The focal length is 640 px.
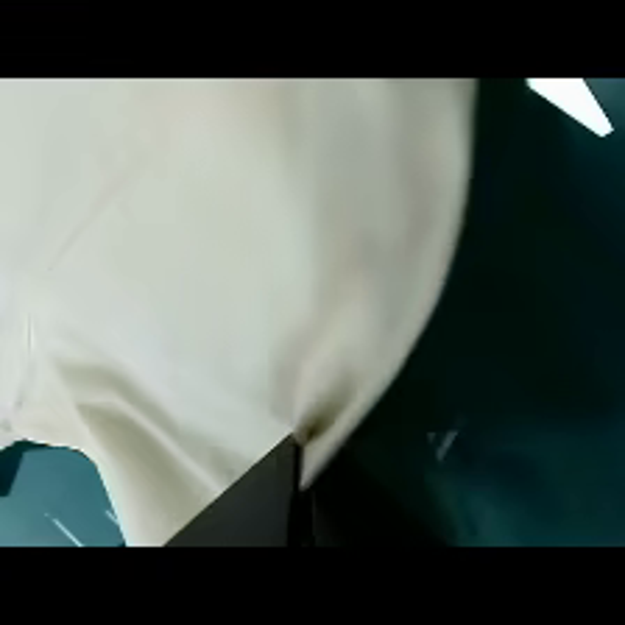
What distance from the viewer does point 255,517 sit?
0.116m
